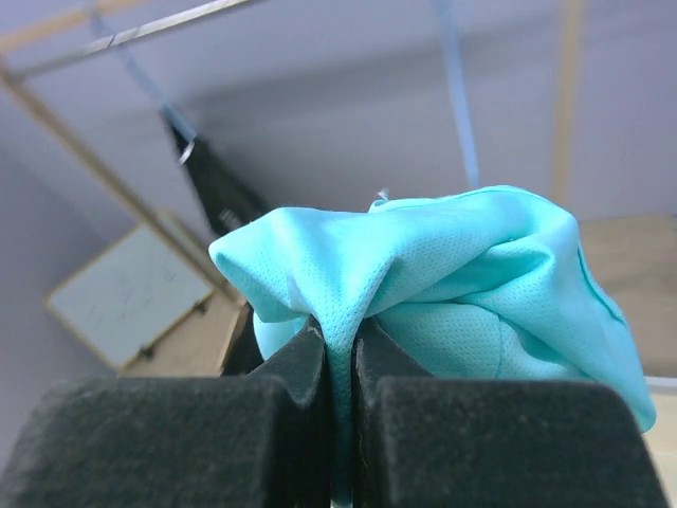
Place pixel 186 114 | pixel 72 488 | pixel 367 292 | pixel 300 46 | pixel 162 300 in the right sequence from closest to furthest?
pixel 72 488, pixel 367 292, pixel 300 46, pixel 186 114, pixel 162 300

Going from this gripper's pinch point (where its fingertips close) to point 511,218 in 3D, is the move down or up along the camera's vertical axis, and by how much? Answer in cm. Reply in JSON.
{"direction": "up", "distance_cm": 3.0}

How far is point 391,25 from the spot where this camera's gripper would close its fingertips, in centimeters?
50.9

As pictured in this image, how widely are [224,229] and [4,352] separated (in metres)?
0.491

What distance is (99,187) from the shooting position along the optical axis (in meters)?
0.842

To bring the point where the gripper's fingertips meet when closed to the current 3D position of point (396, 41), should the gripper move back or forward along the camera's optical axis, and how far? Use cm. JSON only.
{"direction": "forward", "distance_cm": 40.4}

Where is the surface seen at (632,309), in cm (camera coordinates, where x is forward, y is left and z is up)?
(63.6, -44.4, -7.7)

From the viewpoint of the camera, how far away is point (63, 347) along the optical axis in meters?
0.844

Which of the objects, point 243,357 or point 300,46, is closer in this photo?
point 300,46

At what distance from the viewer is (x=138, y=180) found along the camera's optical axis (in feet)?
2.710

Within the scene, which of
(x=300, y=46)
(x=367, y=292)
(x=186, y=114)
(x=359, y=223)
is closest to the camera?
(x=367, y=292)

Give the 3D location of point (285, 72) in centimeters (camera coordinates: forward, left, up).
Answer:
(60.9, 8.9, 27.6)

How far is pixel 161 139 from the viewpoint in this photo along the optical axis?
0.735m

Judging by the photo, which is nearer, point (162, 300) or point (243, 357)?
point (243, 357)

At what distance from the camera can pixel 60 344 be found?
2.757 feet

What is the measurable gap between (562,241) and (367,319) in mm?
71

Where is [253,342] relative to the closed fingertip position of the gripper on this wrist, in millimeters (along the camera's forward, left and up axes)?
(671, 181, -147)

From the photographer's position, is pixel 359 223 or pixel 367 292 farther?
pixel 359 223

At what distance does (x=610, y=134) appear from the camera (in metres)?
0.615

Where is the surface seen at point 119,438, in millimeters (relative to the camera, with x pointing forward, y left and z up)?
(32, 17, -14)

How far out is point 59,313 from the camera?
83.2 centimetres

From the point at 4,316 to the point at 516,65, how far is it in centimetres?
95.3

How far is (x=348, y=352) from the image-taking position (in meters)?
0.094

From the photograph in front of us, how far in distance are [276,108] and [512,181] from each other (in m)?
0.413

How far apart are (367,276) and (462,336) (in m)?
0.039

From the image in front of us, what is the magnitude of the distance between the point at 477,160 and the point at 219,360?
0.603 metres

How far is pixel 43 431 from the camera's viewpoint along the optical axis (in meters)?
0.032
